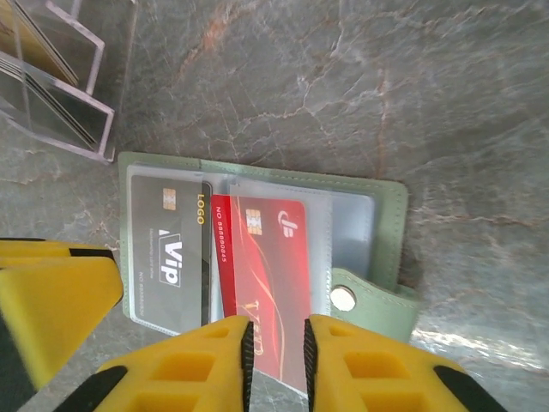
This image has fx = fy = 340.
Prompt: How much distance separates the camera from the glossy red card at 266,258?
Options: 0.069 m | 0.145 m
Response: 0.145 m

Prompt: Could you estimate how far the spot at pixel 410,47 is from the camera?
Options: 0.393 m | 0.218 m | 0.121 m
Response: 0.121 m

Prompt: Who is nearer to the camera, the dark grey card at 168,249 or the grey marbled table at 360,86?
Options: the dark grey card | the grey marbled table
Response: the grey marbled table

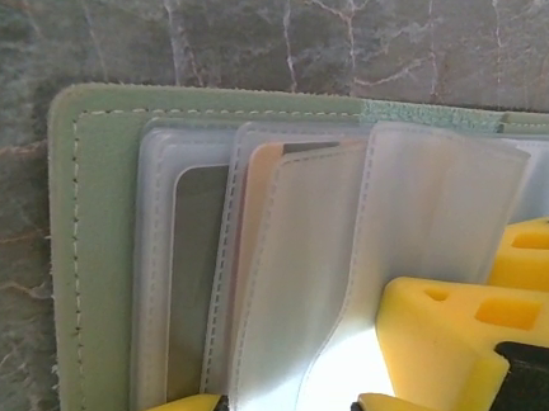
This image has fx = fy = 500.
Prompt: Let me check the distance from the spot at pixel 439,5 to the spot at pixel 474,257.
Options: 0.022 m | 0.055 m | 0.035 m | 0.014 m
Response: 0.055 m

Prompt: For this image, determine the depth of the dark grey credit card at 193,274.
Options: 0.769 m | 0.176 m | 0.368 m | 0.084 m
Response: 0.084 m

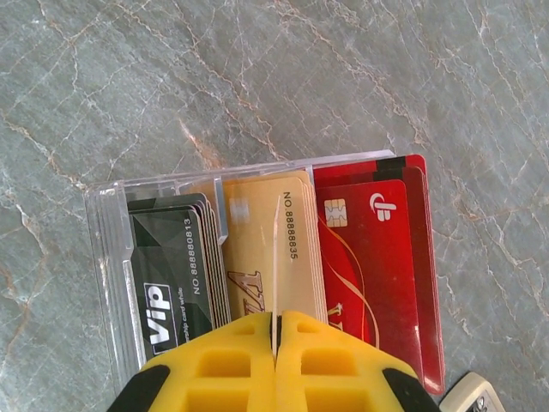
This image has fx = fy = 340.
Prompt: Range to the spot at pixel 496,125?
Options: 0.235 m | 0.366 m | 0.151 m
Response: 0.235 m

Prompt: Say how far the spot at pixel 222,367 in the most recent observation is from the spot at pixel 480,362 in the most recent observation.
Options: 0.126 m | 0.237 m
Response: 0.237 m

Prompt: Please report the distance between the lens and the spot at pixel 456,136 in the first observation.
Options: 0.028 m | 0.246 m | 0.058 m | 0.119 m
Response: 0.119 m

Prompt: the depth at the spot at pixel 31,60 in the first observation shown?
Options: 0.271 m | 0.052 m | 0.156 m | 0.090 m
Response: 0.156 m

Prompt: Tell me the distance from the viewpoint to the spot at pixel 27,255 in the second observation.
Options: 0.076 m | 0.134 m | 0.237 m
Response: 0.076 m

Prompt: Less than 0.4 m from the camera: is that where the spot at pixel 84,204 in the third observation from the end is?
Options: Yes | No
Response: Yes

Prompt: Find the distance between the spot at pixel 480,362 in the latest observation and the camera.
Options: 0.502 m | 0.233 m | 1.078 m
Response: 0.233 m

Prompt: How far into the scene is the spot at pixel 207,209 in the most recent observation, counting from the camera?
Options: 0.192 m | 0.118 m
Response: 0.118 m

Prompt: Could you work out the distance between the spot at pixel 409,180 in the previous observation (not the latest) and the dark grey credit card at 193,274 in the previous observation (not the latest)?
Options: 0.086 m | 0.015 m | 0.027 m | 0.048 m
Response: 0.048 m

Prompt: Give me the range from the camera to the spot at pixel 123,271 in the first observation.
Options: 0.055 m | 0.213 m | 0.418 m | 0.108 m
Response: 0.213 m

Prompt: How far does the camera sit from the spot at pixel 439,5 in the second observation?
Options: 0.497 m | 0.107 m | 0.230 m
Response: 0.107 m

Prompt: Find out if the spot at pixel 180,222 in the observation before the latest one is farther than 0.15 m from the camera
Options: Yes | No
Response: No

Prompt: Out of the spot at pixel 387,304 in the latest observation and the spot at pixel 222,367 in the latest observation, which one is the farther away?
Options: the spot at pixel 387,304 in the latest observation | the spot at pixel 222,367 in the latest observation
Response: the spot at pixel 387,304 in the latest observation

